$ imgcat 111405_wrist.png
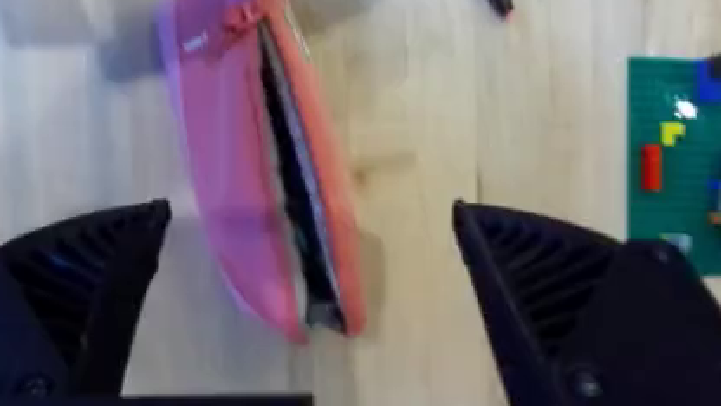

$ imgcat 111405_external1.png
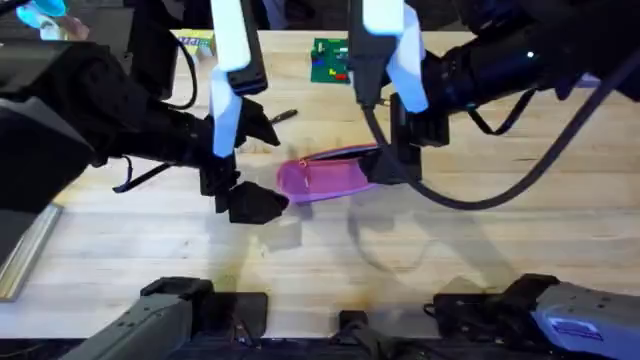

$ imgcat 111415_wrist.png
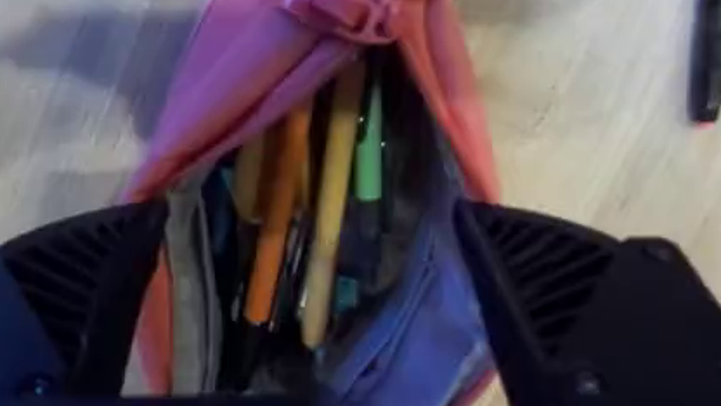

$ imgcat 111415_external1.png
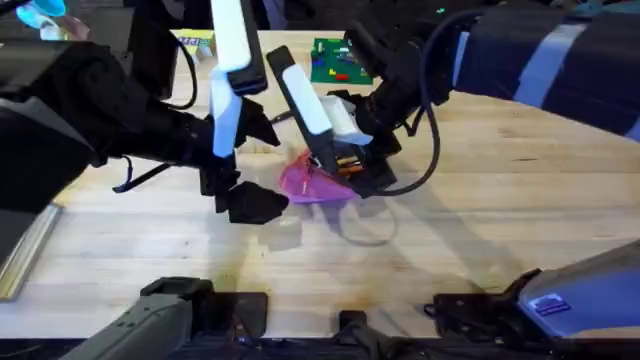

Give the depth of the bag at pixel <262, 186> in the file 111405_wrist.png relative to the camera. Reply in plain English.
The camera's distance to the bag at pixel <262, 186> in the file 111405_wrist.png comes out to 317 mm.
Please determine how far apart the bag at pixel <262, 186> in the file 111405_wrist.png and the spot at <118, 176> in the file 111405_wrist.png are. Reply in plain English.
In the real scene, the bag at pixel <262, 186> in the file 111405_wrist.png and the spot at <118, 176> in the file 111405_wrist.png are separated by 109 mm, point to point.
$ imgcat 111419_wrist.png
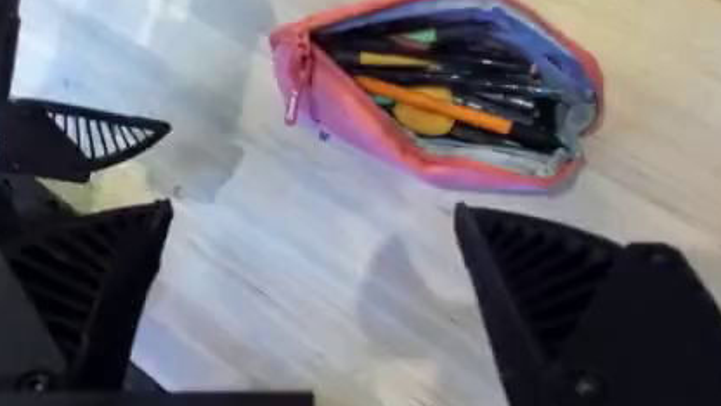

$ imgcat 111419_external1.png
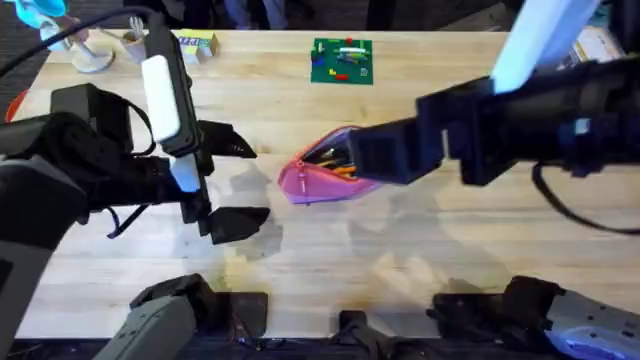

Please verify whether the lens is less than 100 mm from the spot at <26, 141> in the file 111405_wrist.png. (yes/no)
No.
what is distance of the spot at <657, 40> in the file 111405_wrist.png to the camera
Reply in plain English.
From the lens, the spot at <657, 40> in the file 111405_wrist.png is about 476 mm away.
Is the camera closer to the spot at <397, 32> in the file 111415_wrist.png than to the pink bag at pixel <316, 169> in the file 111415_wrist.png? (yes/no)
Yes.
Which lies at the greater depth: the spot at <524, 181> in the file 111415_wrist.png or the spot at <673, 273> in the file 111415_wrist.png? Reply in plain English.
Measured from the camera, the farther of the spot at <524, 181> in the file 111415_wrist.png and the spot at <673, 273> in the file 111415_wrist.png is the spot at <524, 181> in the file 111415_wrist.png.
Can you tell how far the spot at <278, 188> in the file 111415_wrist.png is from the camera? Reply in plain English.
Measured from the camera, the spot at <278, 188> in the file 111415_wrist.png is 236 mm away.
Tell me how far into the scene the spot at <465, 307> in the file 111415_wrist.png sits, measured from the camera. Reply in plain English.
The picture puts the spot at <465, 307> in the file 111415_wrist.png at a depth of 223 mm.
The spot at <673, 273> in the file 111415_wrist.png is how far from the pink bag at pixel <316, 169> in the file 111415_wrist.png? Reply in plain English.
The estimated distance from the spot at <673, 273> in the file 111415_wrist.png to the pink bag at pixel <316, 169> in the file 111415_wrist.png is 133 mm.
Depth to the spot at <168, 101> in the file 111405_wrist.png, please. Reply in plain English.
The depth of the spot at <168, 101> in the file 111405_wrist.png is 375 mm.
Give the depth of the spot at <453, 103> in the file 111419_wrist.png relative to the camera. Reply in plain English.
Along the camera's viewing axis, the spot at <453, 103> in the file 111419_wrist.png is 425 mm out.
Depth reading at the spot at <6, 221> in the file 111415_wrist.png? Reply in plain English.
The spot at <6, 221> in the file 111415_wrist.png appears at a camera distance of 258 mm.
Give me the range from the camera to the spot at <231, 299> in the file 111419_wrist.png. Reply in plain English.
The scene depth at the spot at <231, 299> in the file 111419_wrist.png is 497 mm.
